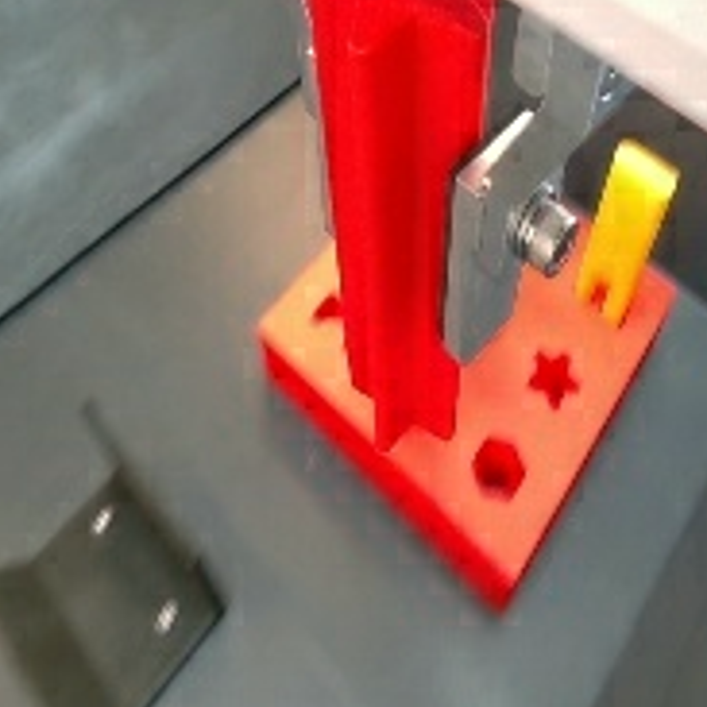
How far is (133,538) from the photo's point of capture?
429 mm

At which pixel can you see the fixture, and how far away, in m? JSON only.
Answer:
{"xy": [98, 604], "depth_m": 0.409}

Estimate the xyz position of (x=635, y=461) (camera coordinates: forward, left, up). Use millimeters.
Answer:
(446, -216, -62)

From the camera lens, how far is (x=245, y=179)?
0.596 metres

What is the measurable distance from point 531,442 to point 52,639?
32.7 centimetres

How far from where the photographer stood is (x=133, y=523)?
43.3cm

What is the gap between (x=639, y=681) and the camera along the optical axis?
35.9cm

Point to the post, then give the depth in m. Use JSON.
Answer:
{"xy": [384, 318], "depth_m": 0.132}

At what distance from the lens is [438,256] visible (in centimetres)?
12.6

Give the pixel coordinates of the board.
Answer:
[492,496]

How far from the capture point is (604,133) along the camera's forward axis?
518 mm

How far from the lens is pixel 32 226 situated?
1.762 feet

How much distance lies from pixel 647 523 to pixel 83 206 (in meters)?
0.512

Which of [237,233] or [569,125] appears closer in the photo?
[569,125]

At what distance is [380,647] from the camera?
0.395 metres

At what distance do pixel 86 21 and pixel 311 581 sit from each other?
0.426 meters

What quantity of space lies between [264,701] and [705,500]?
330 millimetres

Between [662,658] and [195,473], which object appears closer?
[662,658]

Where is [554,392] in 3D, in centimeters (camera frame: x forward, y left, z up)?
(44.7, -15.2, -2.2)

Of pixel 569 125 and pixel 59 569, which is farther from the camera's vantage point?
pixel 59 569
